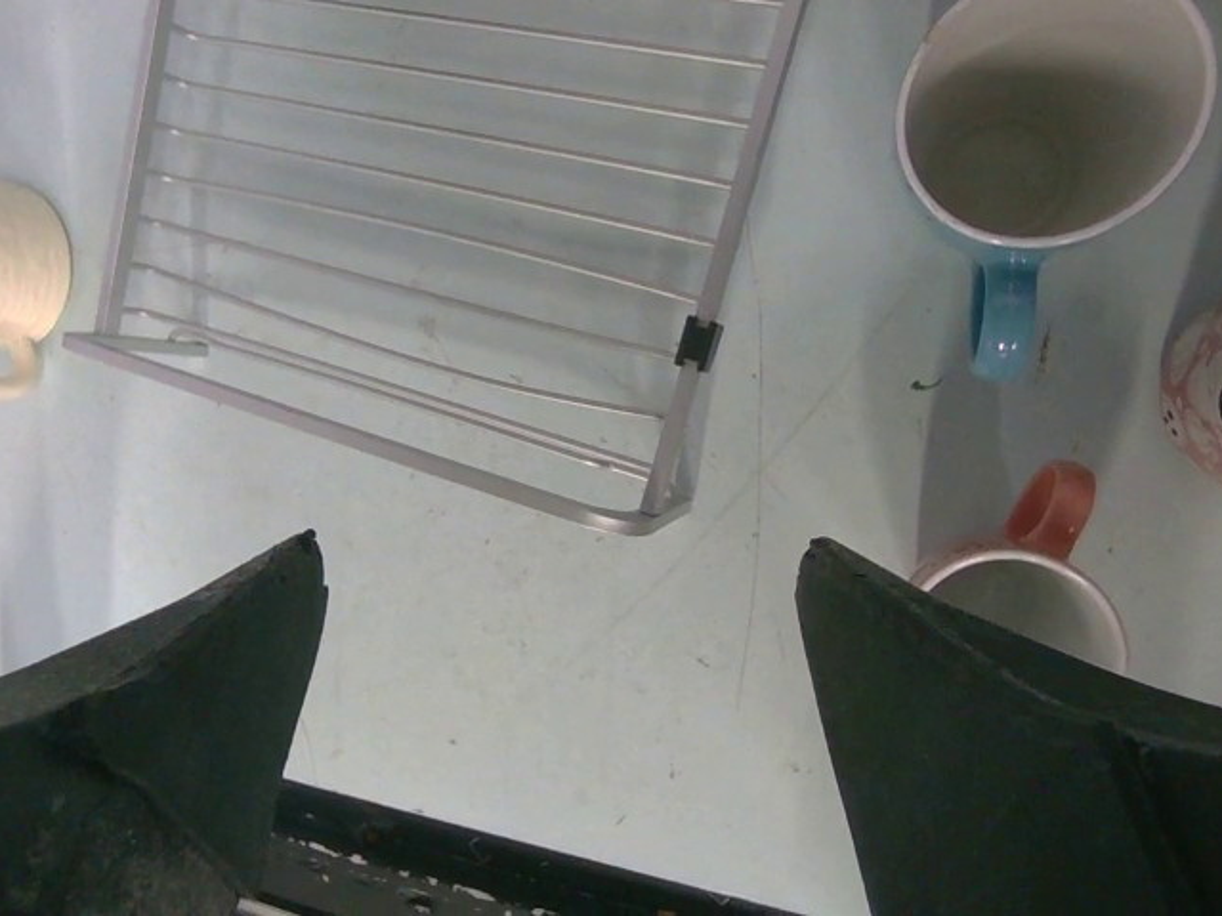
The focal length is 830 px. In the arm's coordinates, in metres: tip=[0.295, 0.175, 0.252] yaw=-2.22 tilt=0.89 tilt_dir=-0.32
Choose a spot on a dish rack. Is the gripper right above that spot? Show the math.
Dish rack: at (445, 176)
Going straight down, the gripper lands at: (754, 462)
Offset right in the image ≈ -0.155 m
Offset up in the image ≈ 0.142 m
Image right, in the arm's axes = (cos(yaw), sin(yaw)) = (cos(-2.22), sin(-2.22)) = (-0.605, -0.797)
Image up, in the arm's axes = (-sin(yaw), cos(yaw)) = (0.797, -0.605)
Move = offset right × image right + offset up × image up = -0.155 × (-0.605, -0.797) + 0.142 × (0.797, -0.605) = (0.207, 0.038) m
New position = tip + move = (0.295, 0.175) + (0.207, 0.038) = (0.502, 0.213) m
Distance to move = √(0.207² + 0.038²) = 0.210 m
Lined up (within 0.02 m)? 0.210 ≥ 0.02, so no
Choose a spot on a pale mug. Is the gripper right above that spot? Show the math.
Pale mug: at (1081, 628)
Going straight down, the gripper lands at: (754, 462)
Offset right in the image ≈ 0.119 m
Offset up in the image ≈ -0.048 m
Image right, in the arm's axes = (cos(yaw), sin(yaw)) = (cos(-2.22), sin(-2.22)) = (-0.605, -0.797)
Image up, in the arm's axes = (-sin(yaw), cos(yaw)) = (0.797, -0.605)
Move = offset right × image right + offset up × image up = 0.119 × (-0.605, -0.797) + (-0.048) × (0.797, -0.605) = (-0.110, -0.066) m
New position = tip + move = (0.295, 0.175) + (-0.110, -0.066) = (0.185, 0.109) m
Distance to move = √((-0.110)² + (-0.066)²) = 0.128 m
Lined up (within 0.02 m)? 0.128 ≥ 0.02, so no
